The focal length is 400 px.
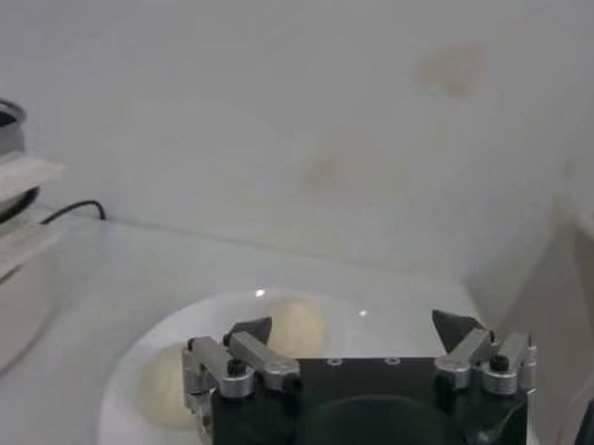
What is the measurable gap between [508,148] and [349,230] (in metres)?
0.264

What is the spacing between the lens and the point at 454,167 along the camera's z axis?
0.567 meters

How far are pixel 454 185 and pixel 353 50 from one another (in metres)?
0.241

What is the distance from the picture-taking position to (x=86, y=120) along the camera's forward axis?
2.082ft

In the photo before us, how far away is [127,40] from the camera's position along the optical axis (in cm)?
57.8

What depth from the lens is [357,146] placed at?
1.898 ft

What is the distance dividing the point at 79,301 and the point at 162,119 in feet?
0.916

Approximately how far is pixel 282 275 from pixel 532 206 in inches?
15.68

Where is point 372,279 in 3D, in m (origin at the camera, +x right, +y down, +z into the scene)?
(0.124, 0.094, 0.642)

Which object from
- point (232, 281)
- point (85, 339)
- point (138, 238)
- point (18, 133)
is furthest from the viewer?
point (138, 238)

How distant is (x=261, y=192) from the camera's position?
630mm

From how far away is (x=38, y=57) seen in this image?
2.028ft

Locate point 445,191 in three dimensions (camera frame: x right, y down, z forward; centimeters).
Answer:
(22.4, -4.6, 58.2)

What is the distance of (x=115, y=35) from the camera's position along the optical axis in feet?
1.899

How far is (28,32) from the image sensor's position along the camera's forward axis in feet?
1.988

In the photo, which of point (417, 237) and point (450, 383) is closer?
point (450, 383)

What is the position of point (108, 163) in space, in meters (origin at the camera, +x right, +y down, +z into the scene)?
(-0.294, -0.091, 0.655)

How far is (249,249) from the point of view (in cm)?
68.1

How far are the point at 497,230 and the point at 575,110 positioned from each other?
0.197 meters

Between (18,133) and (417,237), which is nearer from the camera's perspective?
(18,133)

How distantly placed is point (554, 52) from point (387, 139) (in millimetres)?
242

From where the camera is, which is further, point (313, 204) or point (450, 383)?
point (313, 204)

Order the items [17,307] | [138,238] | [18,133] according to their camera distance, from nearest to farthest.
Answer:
[18,133] → [17,307] → [138,238]
